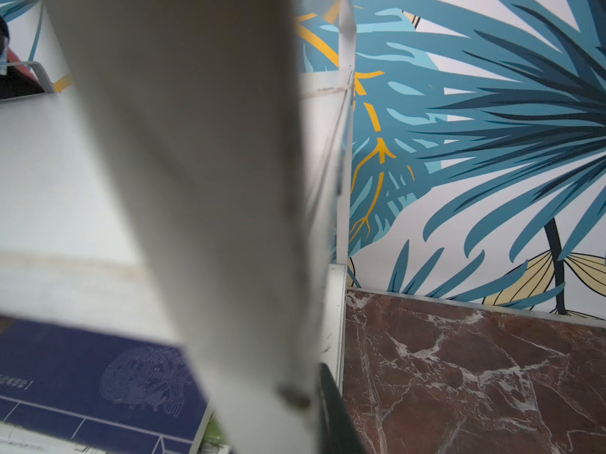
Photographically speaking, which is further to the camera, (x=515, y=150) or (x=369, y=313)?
(x=369, y=313)

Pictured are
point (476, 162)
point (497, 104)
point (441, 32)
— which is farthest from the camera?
point (476, 162)

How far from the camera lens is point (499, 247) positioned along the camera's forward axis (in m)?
0.409

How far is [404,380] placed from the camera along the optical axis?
353mm

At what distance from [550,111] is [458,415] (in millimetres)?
358

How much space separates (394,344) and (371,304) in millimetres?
74

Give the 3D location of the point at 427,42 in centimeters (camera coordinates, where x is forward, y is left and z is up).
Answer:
(30.3, -14.7, 20.3)

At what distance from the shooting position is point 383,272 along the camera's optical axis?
482mm

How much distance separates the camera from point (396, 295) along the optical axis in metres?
0.469

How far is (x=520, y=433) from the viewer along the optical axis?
303 millimetres

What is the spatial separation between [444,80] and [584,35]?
129 millimetres

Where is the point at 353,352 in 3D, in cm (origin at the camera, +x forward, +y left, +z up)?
(38.7, -7.5, -17.5)

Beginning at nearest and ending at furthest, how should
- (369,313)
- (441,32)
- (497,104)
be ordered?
(441,32), (497,104), (369,313)

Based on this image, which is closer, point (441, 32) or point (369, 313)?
point (441, 32)

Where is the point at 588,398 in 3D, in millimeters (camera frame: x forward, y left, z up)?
(327, -351, -196)

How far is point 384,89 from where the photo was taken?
0.336 meters

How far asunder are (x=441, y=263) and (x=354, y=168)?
0.217 m

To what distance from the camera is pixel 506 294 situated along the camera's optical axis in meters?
0.447

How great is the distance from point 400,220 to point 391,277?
0.380ft

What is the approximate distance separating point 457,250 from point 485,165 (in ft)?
0.444

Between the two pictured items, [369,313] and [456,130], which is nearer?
[456,130]

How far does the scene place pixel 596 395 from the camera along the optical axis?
1.080ft

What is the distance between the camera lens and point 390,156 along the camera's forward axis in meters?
0.376
